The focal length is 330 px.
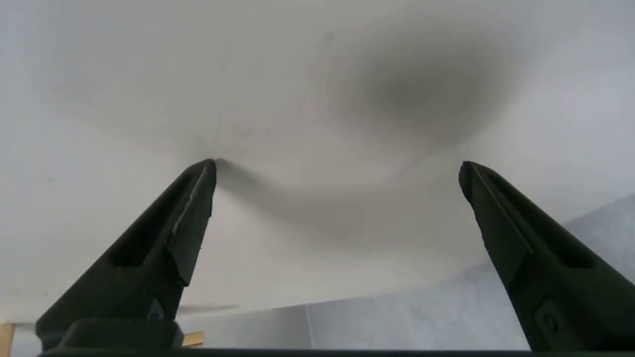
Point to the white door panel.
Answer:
(317, 109)

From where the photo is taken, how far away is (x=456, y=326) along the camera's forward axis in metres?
0.647

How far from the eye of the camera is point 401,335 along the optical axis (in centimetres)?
73.2

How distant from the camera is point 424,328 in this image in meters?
0.696

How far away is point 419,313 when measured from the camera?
2.319 feet

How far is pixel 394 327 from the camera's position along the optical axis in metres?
0.747

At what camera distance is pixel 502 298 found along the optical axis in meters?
0.594

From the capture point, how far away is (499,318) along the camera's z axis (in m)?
0.593
